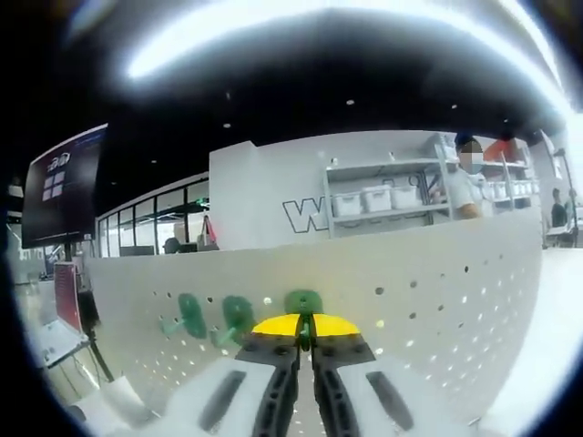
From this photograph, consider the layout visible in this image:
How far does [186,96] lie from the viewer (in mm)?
1517

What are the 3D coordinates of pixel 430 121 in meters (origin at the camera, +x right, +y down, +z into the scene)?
(2.056, -1.651, 2.288)

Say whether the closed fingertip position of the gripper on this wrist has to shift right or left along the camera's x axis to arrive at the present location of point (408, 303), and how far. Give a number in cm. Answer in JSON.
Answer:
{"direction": "right", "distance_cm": 6.3}

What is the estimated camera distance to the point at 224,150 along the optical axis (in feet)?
8.96

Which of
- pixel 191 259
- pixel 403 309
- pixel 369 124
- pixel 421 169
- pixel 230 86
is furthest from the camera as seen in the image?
pixel 369 124

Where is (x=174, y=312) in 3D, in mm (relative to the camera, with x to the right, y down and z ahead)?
(-121, 84, 137)

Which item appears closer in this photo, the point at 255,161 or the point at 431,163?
the point at 431,163

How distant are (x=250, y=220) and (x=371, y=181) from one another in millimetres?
1750

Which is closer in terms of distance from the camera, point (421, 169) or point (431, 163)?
point (431, 163)

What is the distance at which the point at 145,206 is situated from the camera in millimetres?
3760

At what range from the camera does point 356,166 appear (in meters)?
2.04

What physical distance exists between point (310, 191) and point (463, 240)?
259.6 cm

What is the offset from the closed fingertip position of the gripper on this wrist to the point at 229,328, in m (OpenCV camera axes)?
(-0.070, 0.028, 0.001)

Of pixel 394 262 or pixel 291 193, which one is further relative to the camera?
pixel 291 193

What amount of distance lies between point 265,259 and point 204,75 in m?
2.17

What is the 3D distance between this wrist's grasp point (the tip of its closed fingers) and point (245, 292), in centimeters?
5.3

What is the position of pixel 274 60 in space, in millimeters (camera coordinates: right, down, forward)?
(-272, -1565, 1340)

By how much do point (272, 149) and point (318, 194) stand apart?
100.3 centimetres

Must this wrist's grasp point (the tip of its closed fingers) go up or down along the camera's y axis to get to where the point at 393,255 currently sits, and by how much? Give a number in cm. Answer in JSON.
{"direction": "up", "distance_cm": 3.4}

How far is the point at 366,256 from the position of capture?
0.12 metres

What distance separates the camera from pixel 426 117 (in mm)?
2213

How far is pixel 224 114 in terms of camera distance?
200.8 cm

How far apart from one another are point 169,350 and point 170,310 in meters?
0.06

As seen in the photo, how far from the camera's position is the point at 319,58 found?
1.35m

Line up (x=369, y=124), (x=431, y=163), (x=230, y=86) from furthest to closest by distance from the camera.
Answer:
(x=369, y=124)
(x=431, y=163)
(x=230, y=86)

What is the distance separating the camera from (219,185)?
2.68m

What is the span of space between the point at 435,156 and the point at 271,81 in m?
2.36
